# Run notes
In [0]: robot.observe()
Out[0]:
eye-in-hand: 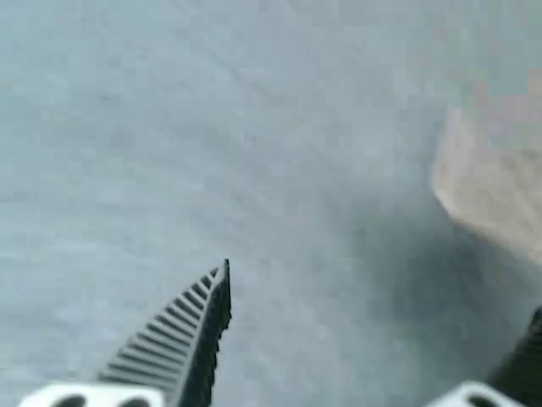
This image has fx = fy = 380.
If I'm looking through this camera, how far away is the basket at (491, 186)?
approximately 23.3 cm
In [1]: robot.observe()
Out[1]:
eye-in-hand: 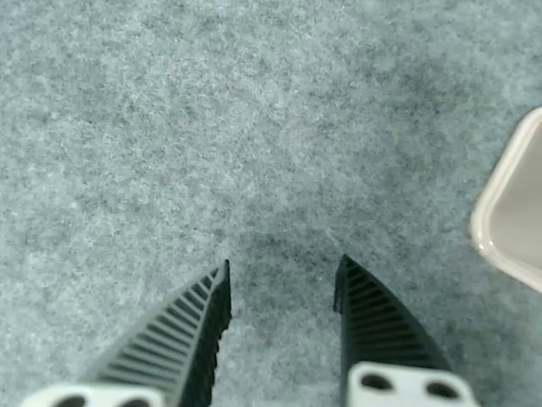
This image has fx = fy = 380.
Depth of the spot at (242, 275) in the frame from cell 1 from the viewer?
approximately 12.5 cm
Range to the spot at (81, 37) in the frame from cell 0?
approximately 27.4 cm
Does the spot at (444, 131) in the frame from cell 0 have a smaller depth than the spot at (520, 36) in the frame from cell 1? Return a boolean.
false
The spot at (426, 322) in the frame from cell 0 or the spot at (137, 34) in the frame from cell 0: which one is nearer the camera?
the spot at (426, 322) in the frame from cell 0
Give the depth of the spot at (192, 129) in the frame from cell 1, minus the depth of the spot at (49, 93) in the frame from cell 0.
-14.9 cm
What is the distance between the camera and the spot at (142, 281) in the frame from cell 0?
approximately 25.0 cm
